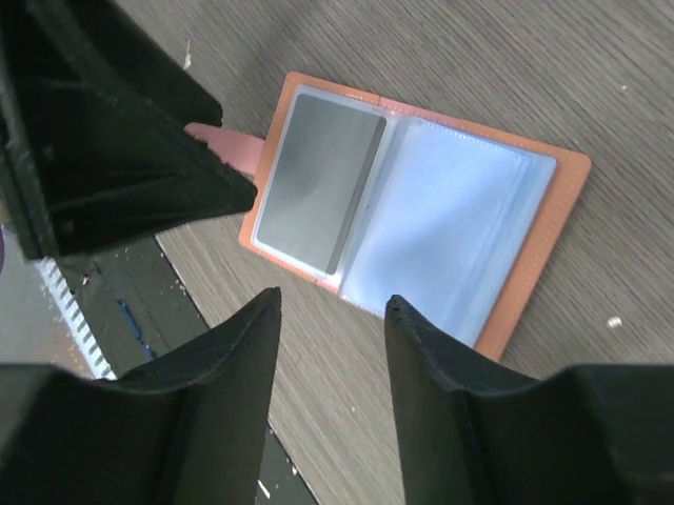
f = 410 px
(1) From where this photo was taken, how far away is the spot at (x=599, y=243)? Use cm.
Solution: Roughly 17.0 centimetres from the viewpoint.
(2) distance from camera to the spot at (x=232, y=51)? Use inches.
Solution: It's about 9.7 inches away.
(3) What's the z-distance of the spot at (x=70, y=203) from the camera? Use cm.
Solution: It's roughly 13.3 centimetres from the lens.
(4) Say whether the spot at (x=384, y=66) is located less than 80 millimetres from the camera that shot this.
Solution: no
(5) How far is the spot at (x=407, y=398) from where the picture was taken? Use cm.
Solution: The camera is 10.4 centimetres from the spot at (x=407, y=398).
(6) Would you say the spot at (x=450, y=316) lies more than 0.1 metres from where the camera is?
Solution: yes
